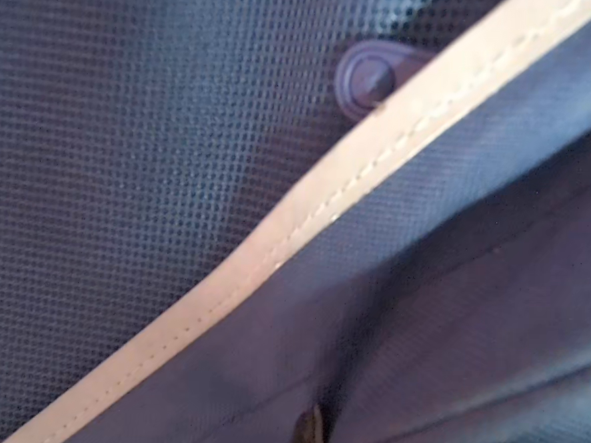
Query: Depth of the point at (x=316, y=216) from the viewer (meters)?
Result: 0.083 meters.
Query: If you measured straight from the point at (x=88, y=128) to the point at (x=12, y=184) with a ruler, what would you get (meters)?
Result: 0.024 meters.
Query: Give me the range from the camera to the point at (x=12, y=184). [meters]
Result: 0.101 meters.
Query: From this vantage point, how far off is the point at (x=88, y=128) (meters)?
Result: 0.091 meters.
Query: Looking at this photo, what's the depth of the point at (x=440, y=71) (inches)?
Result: 2.4 inches.
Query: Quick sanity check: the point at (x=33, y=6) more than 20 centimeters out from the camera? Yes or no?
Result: No.
